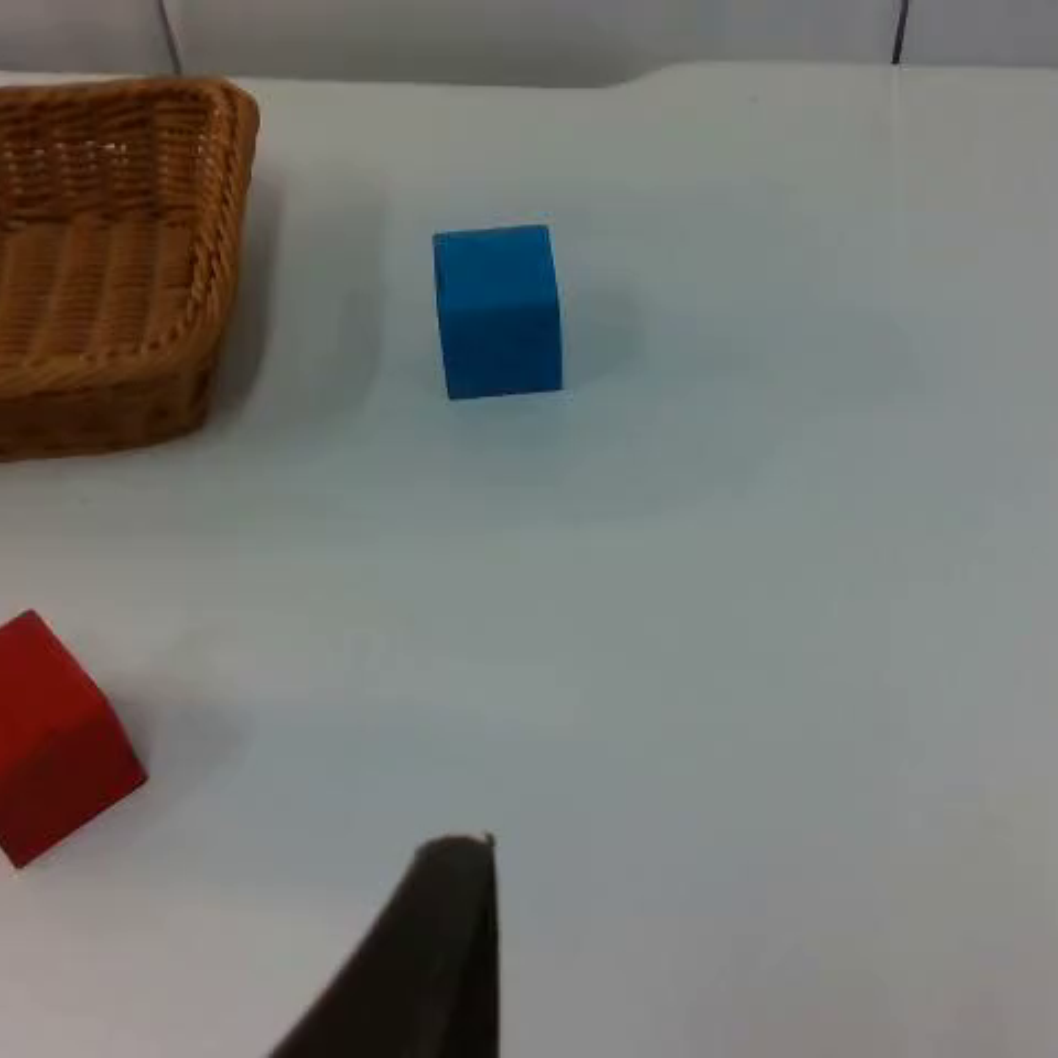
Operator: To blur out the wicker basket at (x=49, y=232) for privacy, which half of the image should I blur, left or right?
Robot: left
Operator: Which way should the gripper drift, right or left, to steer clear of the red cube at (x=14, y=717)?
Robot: right
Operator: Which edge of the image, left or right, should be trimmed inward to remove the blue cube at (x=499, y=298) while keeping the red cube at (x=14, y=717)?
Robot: right
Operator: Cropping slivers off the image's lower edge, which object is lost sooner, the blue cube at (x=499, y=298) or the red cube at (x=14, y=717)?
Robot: the red cube
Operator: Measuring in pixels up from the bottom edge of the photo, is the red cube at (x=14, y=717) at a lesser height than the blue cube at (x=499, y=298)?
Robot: yes
